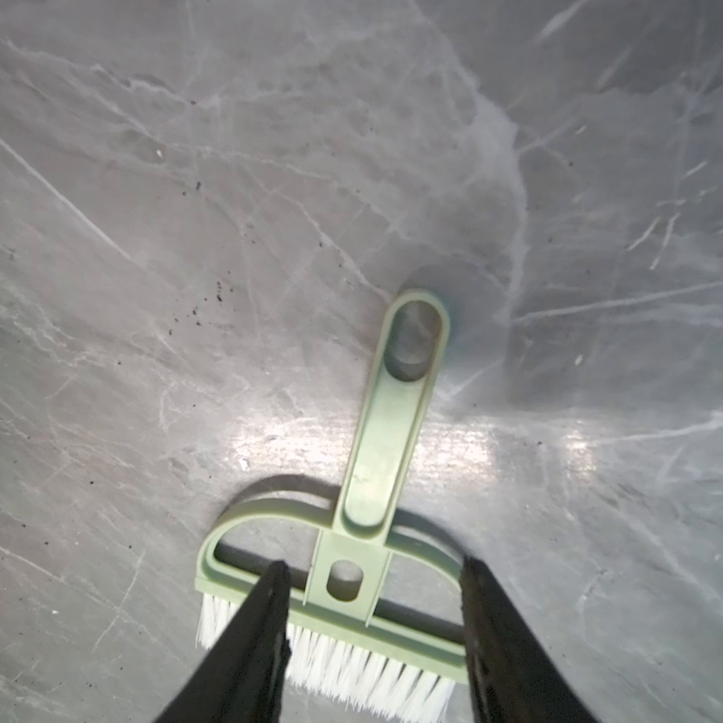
> How far are the pincers' tips from the pale green brush located at 383,666? Round it.
10 cm.
